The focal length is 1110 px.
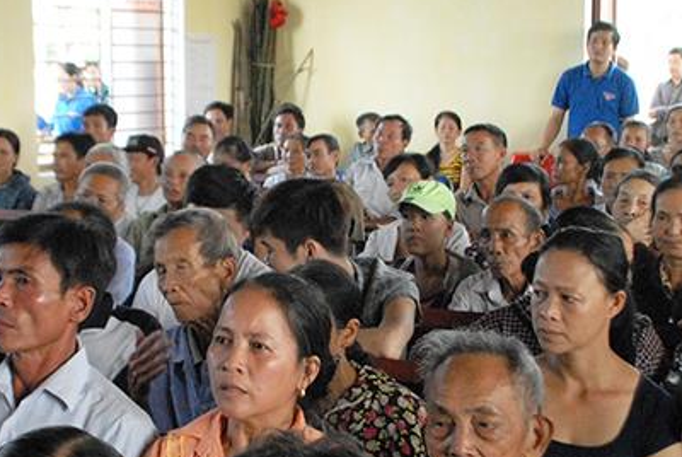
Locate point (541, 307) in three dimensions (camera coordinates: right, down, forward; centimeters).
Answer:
(43, 17, 244)

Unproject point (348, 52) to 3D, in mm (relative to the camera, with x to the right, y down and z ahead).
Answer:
(63, -1602, 10156)

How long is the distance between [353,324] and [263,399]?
2.10ft

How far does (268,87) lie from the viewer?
10322mm

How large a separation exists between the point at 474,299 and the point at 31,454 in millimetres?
2434

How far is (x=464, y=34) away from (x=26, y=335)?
7.79 meters

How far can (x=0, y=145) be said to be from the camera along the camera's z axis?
6.82 meters

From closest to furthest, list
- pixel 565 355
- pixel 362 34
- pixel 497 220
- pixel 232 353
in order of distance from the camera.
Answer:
pixel 232 353 → pixel 565 355 → pixel 497 220 → pixel 362 34

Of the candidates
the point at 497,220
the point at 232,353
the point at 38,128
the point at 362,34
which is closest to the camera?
the point at 232,353

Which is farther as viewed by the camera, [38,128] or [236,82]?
[236,82]

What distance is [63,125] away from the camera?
8.41 m

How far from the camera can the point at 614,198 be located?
14.6ft

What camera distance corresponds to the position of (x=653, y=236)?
3689 mm

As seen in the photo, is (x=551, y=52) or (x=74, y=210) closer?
(x=74, y=210)

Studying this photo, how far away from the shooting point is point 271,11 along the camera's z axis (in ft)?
33.5

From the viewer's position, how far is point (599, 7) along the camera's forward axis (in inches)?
356

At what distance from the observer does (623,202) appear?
4251 millimetres

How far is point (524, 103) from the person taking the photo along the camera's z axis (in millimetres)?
9400

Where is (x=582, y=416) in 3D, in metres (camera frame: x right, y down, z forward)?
(0.49, 0.39, 2.31)

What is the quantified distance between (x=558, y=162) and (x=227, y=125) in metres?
3.46

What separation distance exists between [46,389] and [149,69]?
756 centimetres

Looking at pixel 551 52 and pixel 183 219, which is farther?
pixel 551 52

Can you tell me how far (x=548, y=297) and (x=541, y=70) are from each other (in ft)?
23.3
